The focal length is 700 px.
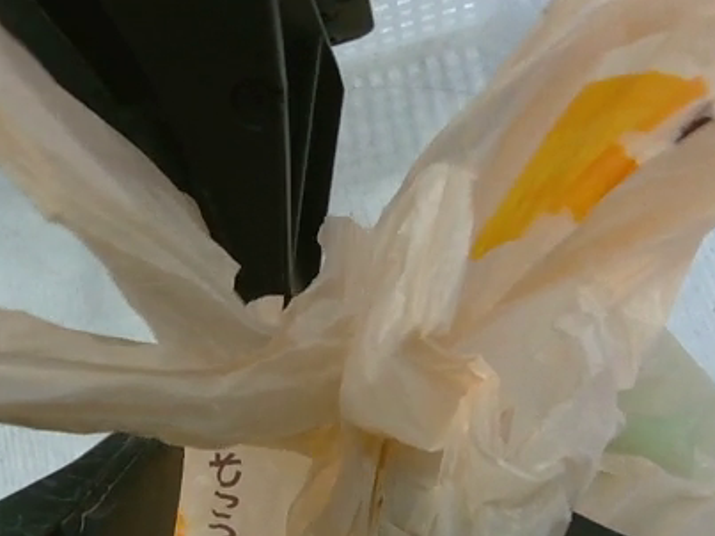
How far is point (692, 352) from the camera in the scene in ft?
1.08

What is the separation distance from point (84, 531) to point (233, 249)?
0.190ft

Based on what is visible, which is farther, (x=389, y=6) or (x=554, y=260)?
(x=389, y=6)

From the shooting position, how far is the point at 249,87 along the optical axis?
3.99 inches

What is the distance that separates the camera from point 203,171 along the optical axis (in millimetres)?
111

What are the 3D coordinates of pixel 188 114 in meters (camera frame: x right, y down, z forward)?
(-0.025, -0.022, 0.102)

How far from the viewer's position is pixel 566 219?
0.337ft

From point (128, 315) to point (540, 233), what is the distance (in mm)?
322

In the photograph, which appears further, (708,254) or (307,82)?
(708,254)

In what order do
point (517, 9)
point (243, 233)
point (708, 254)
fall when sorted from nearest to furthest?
1. point (243, 233)
2. point (708, 254)
3. point (517, 9)

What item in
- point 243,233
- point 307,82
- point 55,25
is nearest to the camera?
point 55,25

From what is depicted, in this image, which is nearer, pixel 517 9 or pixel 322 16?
pixel 322 16

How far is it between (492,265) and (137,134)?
0.06 m

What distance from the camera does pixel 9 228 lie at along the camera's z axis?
1.368 feet

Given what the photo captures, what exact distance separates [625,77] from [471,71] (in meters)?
0.30

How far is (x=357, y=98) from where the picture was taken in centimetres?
39.8

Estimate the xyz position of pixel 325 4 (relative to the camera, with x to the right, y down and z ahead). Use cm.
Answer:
(-0.7, -5.2, 14.3)

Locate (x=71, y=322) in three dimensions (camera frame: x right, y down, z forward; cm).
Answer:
(-16.6, 3.1, 38.9)

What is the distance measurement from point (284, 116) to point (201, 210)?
2.3 cm

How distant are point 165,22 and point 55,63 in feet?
0.06

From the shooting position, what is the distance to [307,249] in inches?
6.10

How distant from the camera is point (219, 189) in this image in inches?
4.45

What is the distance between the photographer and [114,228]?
0.358 ft
